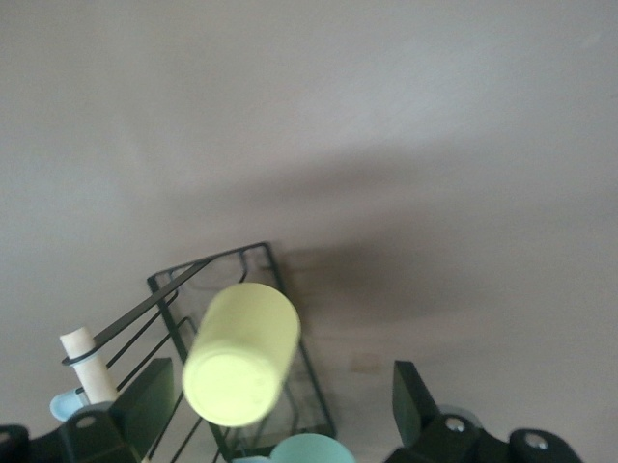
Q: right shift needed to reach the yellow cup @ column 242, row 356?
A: no
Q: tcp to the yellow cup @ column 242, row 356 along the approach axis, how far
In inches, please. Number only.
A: 1.6
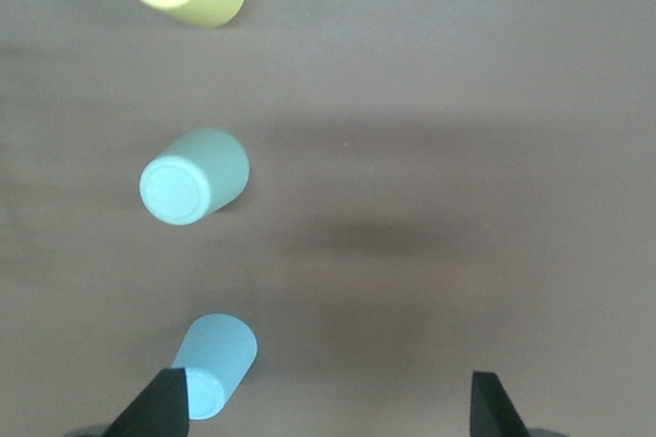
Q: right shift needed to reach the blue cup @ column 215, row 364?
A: no
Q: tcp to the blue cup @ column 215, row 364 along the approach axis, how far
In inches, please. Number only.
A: 10.4
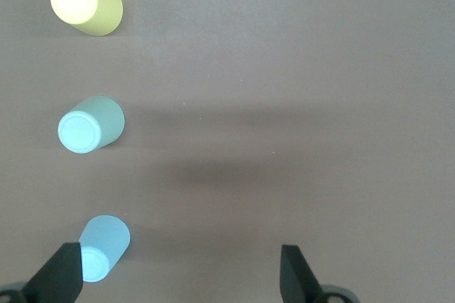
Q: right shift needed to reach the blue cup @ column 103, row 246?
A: no
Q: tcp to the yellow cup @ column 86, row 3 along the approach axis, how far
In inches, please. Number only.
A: 9.8
